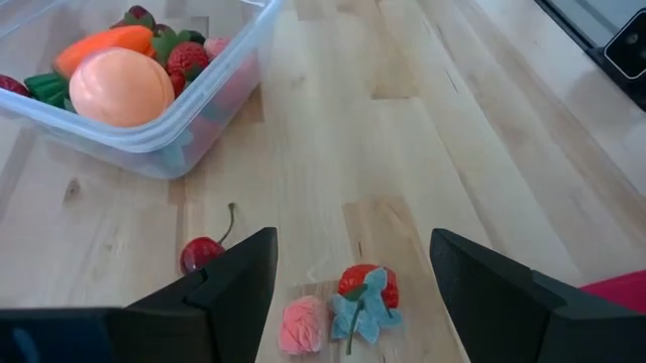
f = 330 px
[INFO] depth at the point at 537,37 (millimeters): 417
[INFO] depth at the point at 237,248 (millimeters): 86
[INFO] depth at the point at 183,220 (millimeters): 230
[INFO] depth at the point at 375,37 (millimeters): 398
